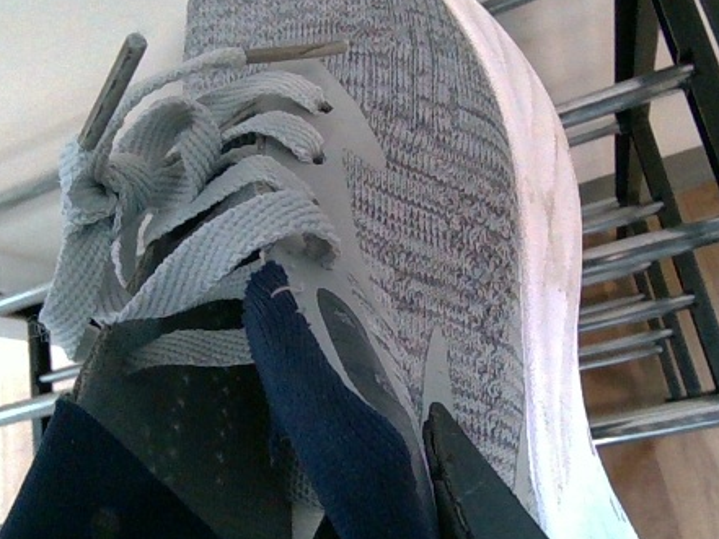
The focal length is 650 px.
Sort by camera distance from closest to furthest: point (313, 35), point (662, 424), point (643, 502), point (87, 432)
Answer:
1. point (87, 432)
2. point (313, 35)
3. point (662, 424)
4. point (643, 502)

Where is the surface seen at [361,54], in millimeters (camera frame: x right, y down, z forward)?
(0, -48, 145)

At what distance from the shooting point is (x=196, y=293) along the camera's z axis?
0.090m

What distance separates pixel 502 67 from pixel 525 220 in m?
0.044

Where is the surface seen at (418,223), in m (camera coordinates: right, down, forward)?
(0.011, -0.009, 0.124)

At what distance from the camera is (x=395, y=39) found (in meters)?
0.148

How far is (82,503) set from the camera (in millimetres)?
93

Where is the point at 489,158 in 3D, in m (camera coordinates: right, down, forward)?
(0.028, -0.024, 0.139)

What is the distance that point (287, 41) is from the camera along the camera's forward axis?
0.155 metres

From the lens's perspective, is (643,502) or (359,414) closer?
(359,414)

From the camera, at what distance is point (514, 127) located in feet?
0.487

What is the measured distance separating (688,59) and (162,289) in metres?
0.204

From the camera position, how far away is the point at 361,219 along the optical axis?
11.8 centimetres

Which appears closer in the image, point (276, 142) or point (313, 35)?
point (276, 142)

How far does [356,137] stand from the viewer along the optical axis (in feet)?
0.419

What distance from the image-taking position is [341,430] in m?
0.070

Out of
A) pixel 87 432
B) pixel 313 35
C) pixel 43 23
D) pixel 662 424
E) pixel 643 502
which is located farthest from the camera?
pixel 643 502

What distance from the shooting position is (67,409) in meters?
0.094

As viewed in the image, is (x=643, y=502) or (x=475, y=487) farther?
(x=643, y=502)

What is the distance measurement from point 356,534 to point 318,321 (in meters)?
0.026

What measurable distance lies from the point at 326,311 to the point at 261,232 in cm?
1.4

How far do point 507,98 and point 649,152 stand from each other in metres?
0.262
